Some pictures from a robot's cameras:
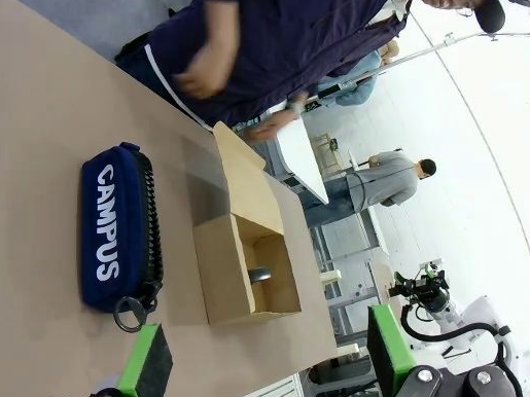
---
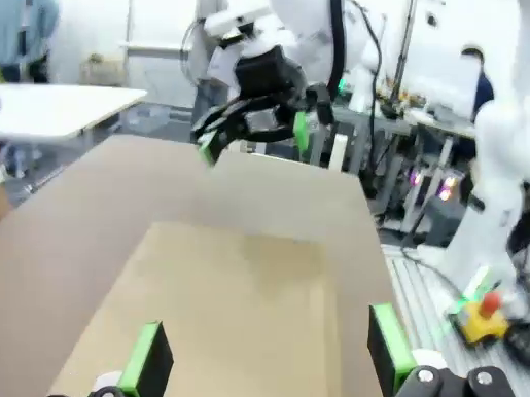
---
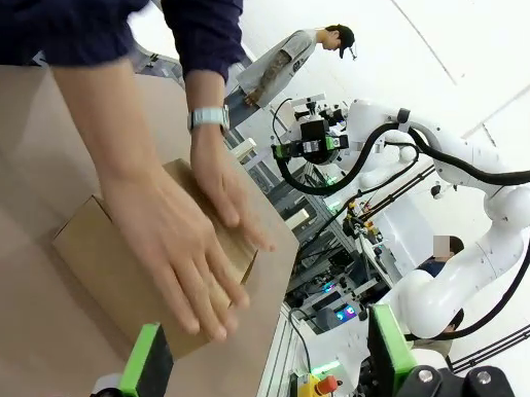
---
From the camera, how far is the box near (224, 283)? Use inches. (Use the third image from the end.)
24.5

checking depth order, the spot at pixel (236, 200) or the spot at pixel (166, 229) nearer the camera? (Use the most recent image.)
spot at pixel (166, 229)

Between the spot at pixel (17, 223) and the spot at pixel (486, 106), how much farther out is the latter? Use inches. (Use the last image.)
125.7

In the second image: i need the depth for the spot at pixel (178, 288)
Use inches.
12.2

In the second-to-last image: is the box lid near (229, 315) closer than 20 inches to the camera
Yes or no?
Yes

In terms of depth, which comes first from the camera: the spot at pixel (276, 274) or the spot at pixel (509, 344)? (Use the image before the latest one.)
spot at pixel (276, 274)

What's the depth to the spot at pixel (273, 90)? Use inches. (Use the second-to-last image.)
16.3

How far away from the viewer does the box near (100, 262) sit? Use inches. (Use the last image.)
13.3

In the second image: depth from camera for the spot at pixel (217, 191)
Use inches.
26.4

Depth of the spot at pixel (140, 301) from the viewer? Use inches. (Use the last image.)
13.4

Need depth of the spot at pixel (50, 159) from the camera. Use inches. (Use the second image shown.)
93.7

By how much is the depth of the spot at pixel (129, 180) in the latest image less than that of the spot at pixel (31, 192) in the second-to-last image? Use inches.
60.4

